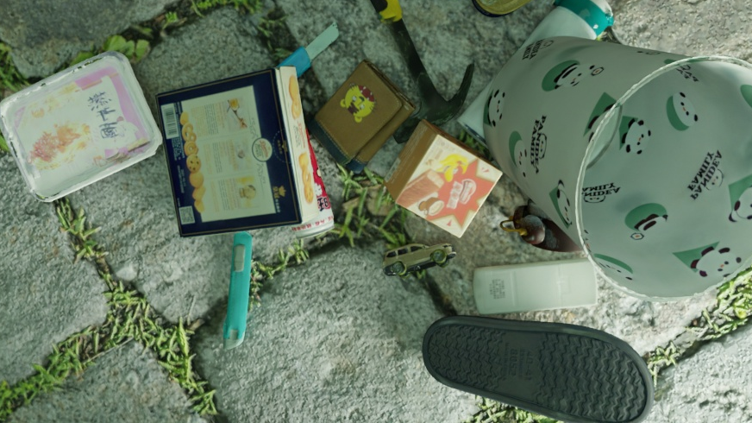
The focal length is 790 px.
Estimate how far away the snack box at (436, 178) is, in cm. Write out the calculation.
Opposite edges: (399, 152), (482, 205)
Physical size across the line of sight ≈ 11.5 cm
Size in pixels = √((482 - 399)² + (205 - 152)²) = 98 px
Distance = focal length · physical size / size in pixels = 790 · 11.5 / 98 = 92.7 cm
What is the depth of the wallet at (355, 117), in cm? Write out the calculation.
Opposite edges: (391, 82), (329, 153)
Physical size across the line of sight ≈ 11.3 cm
Size in pixels = √((391 - 329)² + (153 - 82)²) = 94 px
Distance = focal length · physical size / size in pixels = 790 · 11.3 / 94 = 95.0 cm
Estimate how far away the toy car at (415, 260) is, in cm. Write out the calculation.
Opposite edges: (383, 264), (455, 252)
Physical size across the line of sight ≈ 8.9 cm
Size in pixels = √((455 - 383)² + (264 - 252)²) = 73 px
Distance = focal length · physical size / size in pixels = 790 · 8.9 / 73 = 96.3 cm
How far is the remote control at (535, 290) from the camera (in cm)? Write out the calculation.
Opposite edges: (473, 291), (597, 281)
Physical size across the line of sight ≈ 15.3 cm
Size in pixels = √((597 - 473)² + (291 - 281)²) = 124 px
Distance = focal length · physical size / size in pixels = 790 · 15.3 / 124 = 97.5 cm
